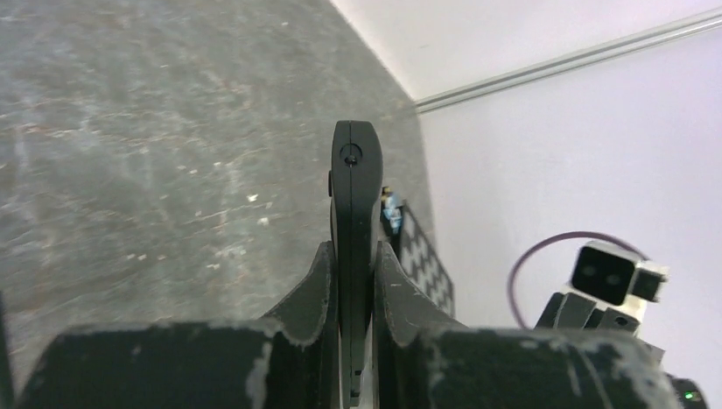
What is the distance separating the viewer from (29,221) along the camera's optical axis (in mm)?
192

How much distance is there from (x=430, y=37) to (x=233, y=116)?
1.730 feet

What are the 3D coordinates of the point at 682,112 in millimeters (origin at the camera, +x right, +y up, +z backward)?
(634, 181, -734)

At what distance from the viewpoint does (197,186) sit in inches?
11.46

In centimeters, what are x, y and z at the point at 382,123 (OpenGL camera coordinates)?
(3.8, 14.8, -68.7)

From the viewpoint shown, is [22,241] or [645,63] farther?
[645,63]

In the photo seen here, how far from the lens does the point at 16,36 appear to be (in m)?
0.202

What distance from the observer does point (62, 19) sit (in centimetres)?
22.4

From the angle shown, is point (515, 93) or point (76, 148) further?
point (515, 93)

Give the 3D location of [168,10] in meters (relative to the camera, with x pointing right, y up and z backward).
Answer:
(-0.152, 0.153, -0.297)

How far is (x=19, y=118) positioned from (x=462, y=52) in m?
0.762

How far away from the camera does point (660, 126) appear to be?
2.448 ft

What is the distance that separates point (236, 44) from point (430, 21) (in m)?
0.447

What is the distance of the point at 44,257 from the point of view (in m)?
0.195

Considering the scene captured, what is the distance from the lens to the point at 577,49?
0.816m

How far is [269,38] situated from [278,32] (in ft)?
0.082

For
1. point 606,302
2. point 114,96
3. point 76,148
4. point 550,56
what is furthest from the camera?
point 550,56

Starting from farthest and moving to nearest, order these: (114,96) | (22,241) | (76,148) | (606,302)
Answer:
(606,302)
(114,96)
(76,148)
(22,241)

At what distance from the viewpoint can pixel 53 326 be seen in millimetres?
193

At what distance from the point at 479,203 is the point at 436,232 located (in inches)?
4.73

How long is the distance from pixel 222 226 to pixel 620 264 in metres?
0.319

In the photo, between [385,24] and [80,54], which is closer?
[80,54]

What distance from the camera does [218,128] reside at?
32.1 centimetres
